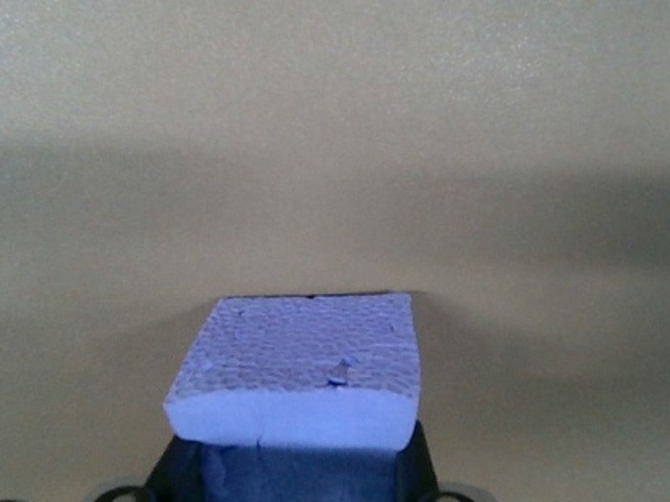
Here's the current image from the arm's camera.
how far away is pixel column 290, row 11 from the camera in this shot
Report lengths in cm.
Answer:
17.7 centimetres
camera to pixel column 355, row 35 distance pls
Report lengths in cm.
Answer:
18.0 centimetres
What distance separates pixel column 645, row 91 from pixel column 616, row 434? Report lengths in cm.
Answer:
11.6 centimetres
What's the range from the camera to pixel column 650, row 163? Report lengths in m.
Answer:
0.194 metres
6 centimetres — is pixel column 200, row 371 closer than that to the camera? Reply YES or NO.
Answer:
NO
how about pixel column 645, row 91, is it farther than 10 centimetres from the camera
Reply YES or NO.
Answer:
YES
